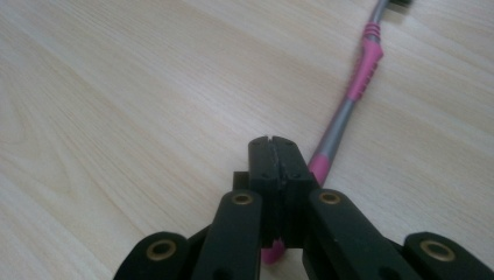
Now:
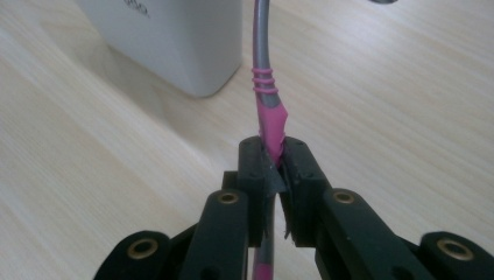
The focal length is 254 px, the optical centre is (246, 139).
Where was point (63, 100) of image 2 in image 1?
out of view
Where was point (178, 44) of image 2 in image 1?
out of view
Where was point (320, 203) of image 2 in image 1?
on the gripper
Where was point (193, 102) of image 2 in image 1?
out of view
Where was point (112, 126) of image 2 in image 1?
out of view
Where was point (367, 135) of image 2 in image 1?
out of view
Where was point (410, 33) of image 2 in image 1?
out of view
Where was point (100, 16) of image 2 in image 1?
out of view
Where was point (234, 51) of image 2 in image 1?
out of view
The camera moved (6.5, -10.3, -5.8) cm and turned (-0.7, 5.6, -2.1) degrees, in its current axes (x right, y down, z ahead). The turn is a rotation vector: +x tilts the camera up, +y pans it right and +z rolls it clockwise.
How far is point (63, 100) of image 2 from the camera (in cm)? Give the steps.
Match in image 1: out of view, so can't triangulate
Depth ≈ 23.9 cm
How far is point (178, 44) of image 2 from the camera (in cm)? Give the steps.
Match in image 1: out of view, so can't triangulate
Depth ≈ 17.1 cm
